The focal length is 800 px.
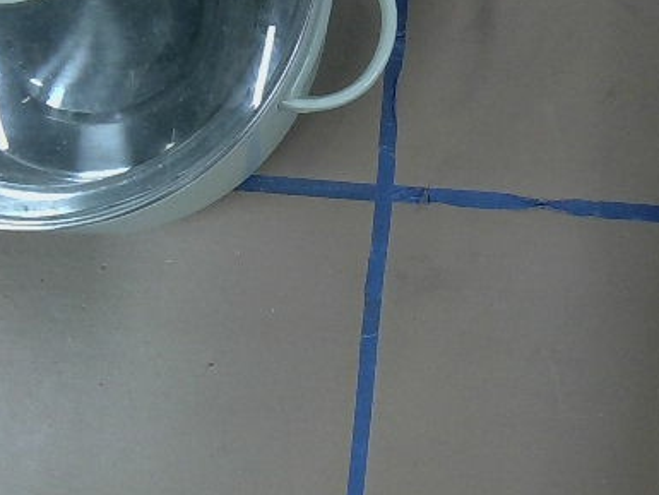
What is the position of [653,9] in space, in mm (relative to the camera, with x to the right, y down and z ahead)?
(182, -134, 466)

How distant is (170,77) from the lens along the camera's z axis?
0.417 meters

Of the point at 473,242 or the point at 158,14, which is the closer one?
the point at 158,14

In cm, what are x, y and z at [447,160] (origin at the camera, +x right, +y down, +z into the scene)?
(6.8, -5.0, 46.7)

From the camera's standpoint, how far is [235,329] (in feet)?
1.542

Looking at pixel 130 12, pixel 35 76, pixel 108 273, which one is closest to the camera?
pixel 35 76

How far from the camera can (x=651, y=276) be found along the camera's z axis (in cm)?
47.5

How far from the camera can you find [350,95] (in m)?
0.343

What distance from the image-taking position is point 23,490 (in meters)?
0.472

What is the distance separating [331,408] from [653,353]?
0.633ft

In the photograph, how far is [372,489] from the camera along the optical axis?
1.567 ft

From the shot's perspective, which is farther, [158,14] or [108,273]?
[108,273]

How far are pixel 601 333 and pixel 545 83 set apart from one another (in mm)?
149

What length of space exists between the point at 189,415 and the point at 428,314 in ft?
0.511

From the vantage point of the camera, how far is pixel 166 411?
472 millimetres

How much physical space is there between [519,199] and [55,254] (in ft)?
0.897

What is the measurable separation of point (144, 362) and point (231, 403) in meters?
0.058

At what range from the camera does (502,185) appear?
469 millimetres

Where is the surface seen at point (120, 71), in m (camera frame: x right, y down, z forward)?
(-0.108, -0.091, 0.414)

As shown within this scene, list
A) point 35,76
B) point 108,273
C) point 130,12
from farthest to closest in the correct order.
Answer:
point 108,273
point 130,12
point 35,76

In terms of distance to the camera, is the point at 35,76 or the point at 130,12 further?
the point at 130,12

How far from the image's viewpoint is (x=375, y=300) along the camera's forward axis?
0.471 m

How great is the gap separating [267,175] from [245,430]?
0.153 metres
